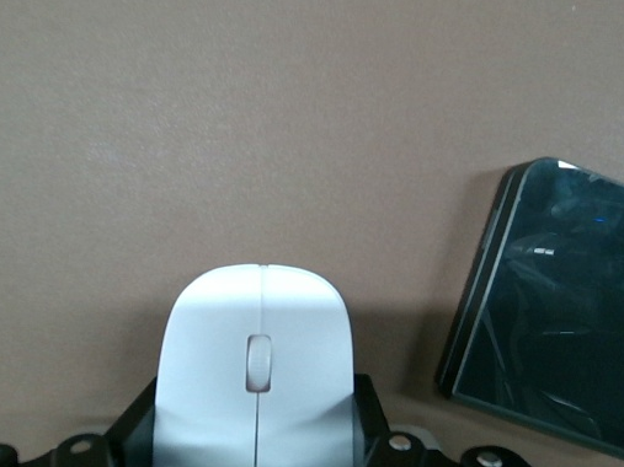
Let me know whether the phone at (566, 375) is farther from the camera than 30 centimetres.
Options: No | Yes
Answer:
No
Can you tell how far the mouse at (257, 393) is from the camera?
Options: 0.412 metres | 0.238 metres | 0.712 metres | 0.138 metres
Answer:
0.138 metres
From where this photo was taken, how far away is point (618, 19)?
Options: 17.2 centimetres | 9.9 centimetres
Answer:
17.2 centimetres
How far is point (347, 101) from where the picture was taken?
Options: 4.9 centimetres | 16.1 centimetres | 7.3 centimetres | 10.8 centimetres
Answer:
16.1 centimetres
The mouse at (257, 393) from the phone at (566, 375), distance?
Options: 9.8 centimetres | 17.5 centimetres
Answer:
9.8 centimetres
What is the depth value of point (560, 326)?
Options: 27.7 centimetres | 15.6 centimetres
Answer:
15.6 centimetres
